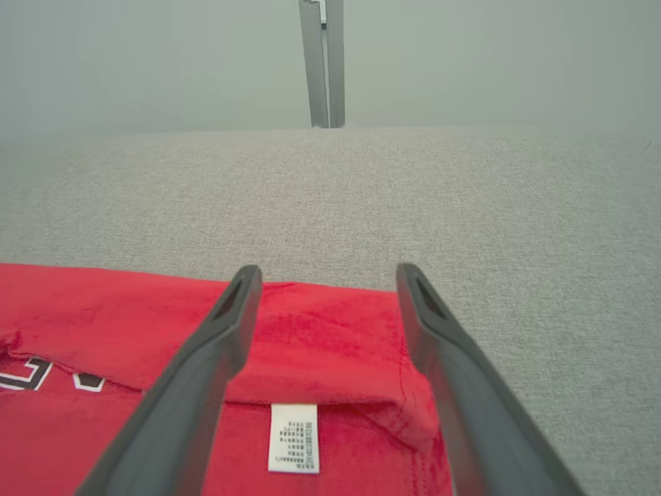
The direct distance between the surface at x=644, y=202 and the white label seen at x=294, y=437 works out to 0.354 meters.
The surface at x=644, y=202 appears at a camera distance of 0.306 meters.
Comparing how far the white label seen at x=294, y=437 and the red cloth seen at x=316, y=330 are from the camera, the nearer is the white label.
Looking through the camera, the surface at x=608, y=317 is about 0.221 meters away.
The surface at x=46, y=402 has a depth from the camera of 0.187 meters.
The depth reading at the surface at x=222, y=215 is 0.303 meters.
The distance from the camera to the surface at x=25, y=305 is 0.225 meters.
